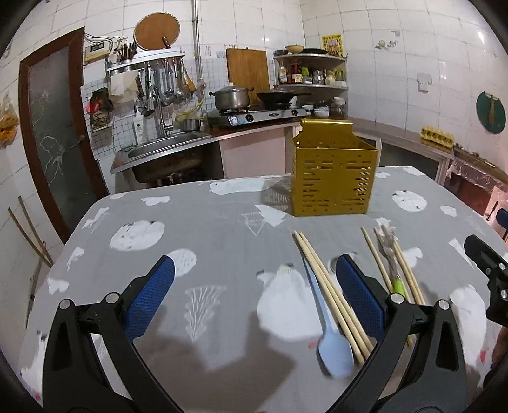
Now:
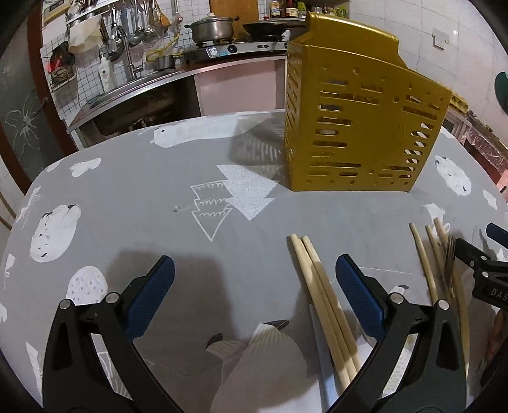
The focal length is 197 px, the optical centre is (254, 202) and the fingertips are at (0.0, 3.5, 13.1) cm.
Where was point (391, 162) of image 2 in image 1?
[347, 197]
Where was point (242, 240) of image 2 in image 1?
[271, 234]
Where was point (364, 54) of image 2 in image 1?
[322, 146]
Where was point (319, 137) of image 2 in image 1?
[305, 188]
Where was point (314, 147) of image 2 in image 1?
[303, 193]
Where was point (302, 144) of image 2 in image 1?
[297, 191]
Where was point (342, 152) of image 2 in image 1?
[317, 194]
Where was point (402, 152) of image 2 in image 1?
[352, 190]
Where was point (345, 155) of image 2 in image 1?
[319, 195]
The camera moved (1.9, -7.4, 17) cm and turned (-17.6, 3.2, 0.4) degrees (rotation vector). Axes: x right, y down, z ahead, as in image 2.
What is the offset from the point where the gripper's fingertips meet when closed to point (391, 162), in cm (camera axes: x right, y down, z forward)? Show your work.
Same point in image 1: (347, 197)
Lens distortion: too large to triangulate
Estimated depth ≈ 15.3 cm
Right of the camera ≈ 13.3 cm
Down from the camera ≈ -3.8 cm
Offset = (right, down, depth) − fingertips = (13.3, -3.8, 15.3) − (0.0, 3.5, 13.1) = (13.3, -7.3, 2.2) cm
Between the fingers? no
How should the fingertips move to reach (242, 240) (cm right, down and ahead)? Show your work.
Same point in image 1: (271, 234)
Lens distortion: small
With the camera's turn undone = (271, 234) rotated by (17.6, -3.2, -0.4) degrees = (260, 173)
Disparity in y = 173 − 240 = -67 px
Pixels from centre = 173 − 202 = -29 px
Depth = (focal length × move down − pixels from centre × move ahead) / disparity = (197 × (-7.4) − (-29) × 17) / (-67) = (-1457.8 − (-493)) / (-67) = -964.8 / (-67) = 14.4 cm
Right of the camera = (x − centre x) × depth / focal length = (242 − 254) × 14.4 / 197 = -0.9 cm
Down from the camera = (y − centre y) × depth / focal length = (240 − 202) × 14.4 / 197 = 2.8 cm
Offset = (right, down, depth) − fingertips = (-0.9, 2.8, 14.4) − (0.0, 3.5, 13.1) = (-0.9, -0.7, 1.3) cm
Between the fingers? maybe
